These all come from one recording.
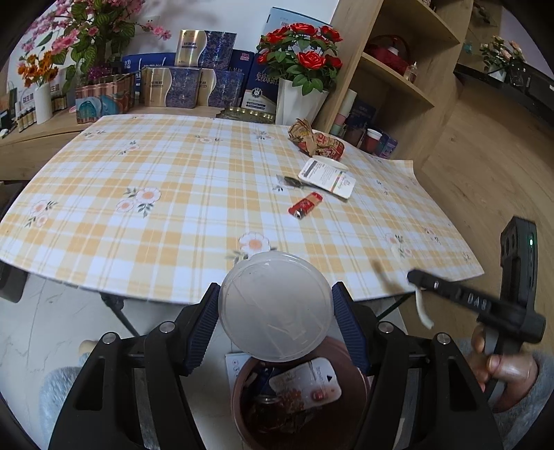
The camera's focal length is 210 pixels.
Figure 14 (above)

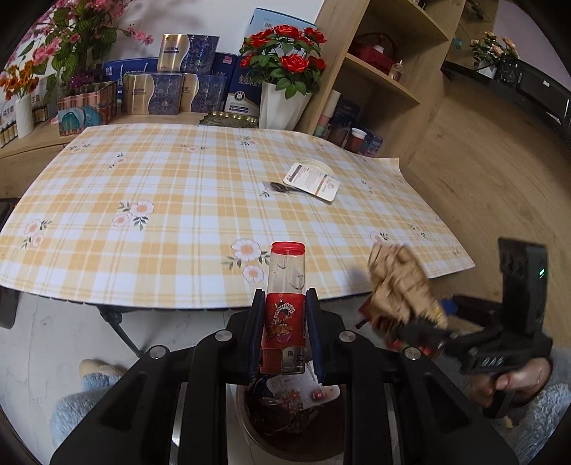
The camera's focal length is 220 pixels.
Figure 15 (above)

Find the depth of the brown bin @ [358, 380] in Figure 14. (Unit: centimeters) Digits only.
31.5
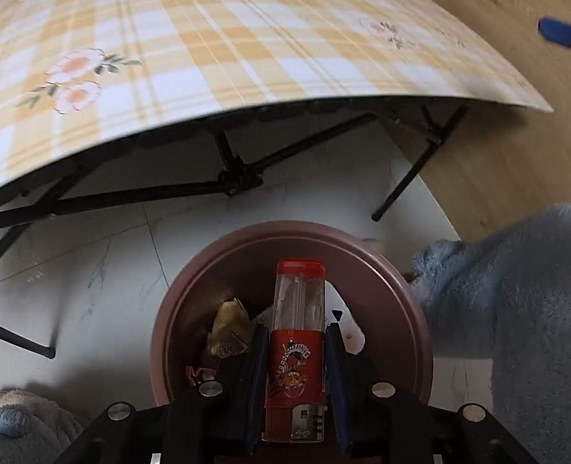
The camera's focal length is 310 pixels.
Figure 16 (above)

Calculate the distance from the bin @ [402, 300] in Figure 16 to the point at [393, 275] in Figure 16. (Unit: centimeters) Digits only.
2.7
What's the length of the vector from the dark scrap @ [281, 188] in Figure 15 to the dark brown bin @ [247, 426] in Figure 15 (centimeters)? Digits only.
42.2
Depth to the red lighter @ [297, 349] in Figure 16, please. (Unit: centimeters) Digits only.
11.1
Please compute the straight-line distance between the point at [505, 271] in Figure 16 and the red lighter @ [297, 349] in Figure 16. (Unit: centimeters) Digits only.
26.8
